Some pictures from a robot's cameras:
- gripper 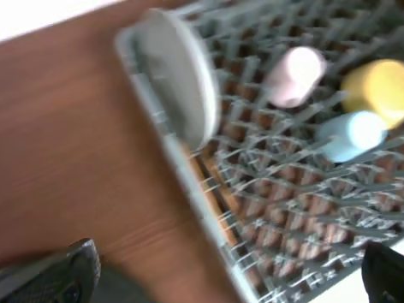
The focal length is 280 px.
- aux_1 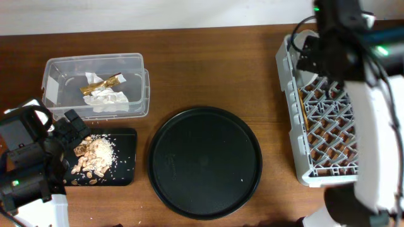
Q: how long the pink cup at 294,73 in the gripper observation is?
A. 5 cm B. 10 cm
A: B
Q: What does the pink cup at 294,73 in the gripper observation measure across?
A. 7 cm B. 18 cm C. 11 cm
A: A
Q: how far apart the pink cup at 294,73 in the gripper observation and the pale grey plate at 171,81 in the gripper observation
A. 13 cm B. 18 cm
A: B
